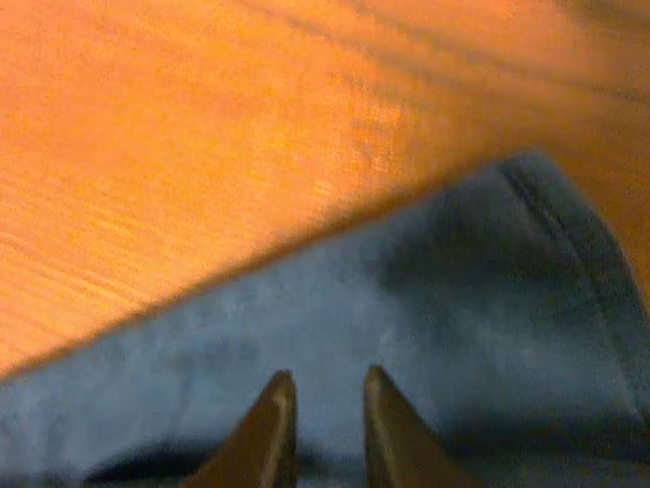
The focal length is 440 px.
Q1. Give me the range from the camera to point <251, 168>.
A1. 0.169 m or so.

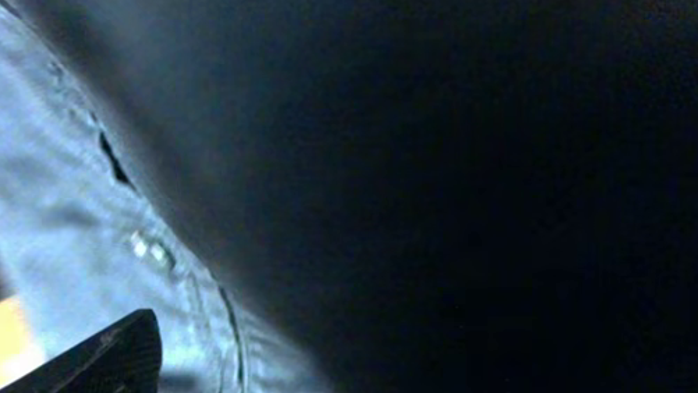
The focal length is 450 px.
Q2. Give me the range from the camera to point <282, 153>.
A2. 0.153 m or so.

